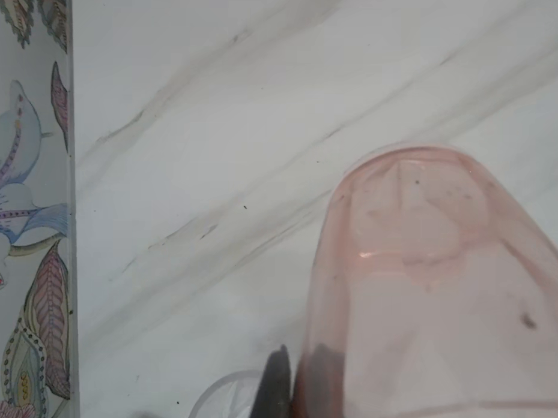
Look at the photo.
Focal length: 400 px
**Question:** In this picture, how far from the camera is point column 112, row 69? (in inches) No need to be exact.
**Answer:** Point column 112, row 69 sits about 13 in away.

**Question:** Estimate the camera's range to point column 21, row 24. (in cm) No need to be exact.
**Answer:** 37 cm, roughly.

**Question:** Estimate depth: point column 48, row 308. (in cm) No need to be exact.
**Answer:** 40 cm or so.

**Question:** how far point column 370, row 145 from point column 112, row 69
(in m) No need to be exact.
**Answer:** ~0.23 m

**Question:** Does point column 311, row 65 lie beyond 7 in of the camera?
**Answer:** Yep.

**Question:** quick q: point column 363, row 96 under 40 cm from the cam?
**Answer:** Yep.

